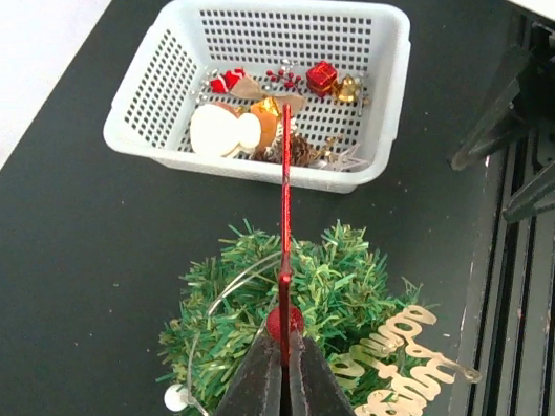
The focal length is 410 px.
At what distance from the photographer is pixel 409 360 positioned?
0.734 ft

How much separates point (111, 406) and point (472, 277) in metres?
0.444

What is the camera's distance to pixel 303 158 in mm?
541

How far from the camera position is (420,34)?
0.636 meters

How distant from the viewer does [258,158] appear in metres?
0.564

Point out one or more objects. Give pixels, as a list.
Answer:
- red star [284, 225]

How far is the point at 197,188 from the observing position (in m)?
0.579

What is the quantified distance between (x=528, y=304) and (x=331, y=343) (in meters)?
0.323

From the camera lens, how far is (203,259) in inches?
20.93

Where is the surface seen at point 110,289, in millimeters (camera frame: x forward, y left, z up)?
(534, 216, -106)

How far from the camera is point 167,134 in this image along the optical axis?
602 millimetres

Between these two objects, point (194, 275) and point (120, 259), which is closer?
point (194, 275)

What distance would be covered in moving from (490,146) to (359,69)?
0.361m

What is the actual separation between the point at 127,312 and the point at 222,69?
39.3 centimetres

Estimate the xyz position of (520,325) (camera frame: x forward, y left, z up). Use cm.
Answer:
(43.9, -26.7, -12.9)

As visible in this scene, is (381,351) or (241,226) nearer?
(381,351)

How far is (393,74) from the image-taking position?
480mm

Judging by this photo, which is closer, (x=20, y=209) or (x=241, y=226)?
(x=241, y=226)
